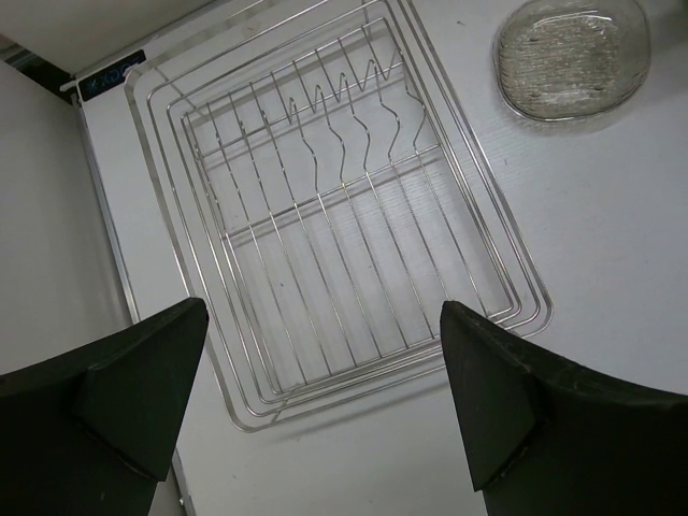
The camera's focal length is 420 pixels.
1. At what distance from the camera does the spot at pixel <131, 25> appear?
Roughly 56.3 centimeters.
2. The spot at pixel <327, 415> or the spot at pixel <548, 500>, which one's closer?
The spot at pixel <548, 500>.
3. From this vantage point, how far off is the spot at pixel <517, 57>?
Roughly 47.8 centimeters.
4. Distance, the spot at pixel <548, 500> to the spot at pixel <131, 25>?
Roughly 68.4 centimeters.
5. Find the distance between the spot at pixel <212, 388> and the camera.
Roughly 52.1 centimeters.
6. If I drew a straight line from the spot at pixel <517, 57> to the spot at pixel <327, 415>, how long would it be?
Roughly 46.6 centimeters.
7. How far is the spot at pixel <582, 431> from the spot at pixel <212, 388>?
Roughly 51.3 centimeters.
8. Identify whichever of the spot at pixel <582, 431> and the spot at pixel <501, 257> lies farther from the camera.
The spot at pixel <501, 257>.
